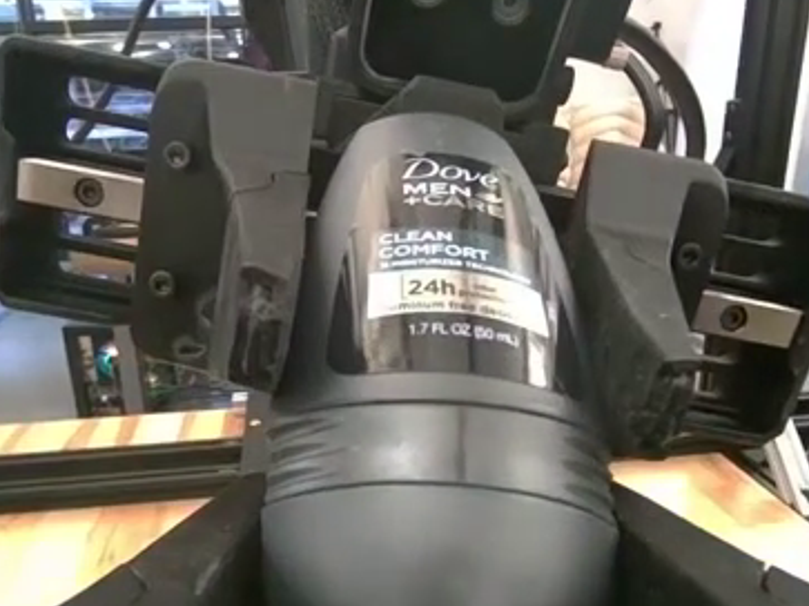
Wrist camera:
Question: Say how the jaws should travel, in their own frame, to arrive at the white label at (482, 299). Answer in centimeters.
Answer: right by 0.5, up by 3.3 and back by 0.6

